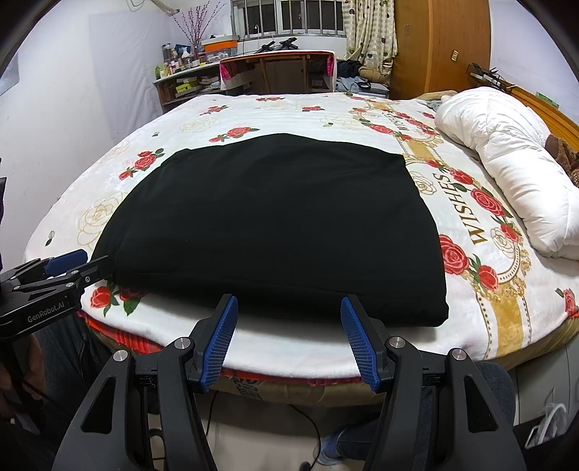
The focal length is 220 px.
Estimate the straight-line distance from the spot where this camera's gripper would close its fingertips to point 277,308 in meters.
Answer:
0.096

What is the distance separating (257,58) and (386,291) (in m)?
1.672

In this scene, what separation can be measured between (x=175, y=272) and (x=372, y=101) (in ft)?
4.295

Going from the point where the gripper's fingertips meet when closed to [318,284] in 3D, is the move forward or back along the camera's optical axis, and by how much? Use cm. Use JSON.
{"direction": "forward", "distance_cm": 8.7}

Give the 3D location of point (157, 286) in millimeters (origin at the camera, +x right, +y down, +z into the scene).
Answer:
(-162, 54, 240)

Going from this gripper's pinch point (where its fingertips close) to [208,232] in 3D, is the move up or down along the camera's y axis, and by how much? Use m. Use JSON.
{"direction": "up", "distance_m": 0.050}

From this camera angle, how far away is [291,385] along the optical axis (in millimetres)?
218

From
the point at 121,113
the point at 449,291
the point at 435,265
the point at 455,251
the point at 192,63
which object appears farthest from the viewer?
the point at 192,63

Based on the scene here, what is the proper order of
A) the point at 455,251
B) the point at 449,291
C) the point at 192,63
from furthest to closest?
1. the point at 192,63
2. the point at 455,251
3. the point at 449,291

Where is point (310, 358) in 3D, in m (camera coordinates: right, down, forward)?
(0.025, 0.127, 0.223)

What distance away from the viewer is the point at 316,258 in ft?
0.748

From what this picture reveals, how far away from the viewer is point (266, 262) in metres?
0.229

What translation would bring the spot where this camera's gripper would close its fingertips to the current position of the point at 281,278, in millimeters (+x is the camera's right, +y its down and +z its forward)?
(-7, -1, 91)

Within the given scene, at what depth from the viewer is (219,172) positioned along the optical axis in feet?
1.076

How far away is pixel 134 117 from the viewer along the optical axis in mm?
1256

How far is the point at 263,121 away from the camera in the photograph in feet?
2.465

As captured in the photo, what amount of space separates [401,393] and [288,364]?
0.195 metres

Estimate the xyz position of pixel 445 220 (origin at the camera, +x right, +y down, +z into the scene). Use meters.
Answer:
(0.309, -0.045, 0.357)

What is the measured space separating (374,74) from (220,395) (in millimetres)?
2164

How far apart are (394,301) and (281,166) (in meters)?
0.236

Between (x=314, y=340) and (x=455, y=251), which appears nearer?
(x=314, y=340)

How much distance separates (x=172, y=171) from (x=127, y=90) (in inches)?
64.45

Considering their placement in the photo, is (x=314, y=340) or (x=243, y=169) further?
(x=243, y=169)

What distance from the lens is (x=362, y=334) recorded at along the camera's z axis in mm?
80

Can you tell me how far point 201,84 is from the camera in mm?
1528

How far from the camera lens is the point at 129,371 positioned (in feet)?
0.174

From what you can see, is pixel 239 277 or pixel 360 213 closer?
pixel 239 277
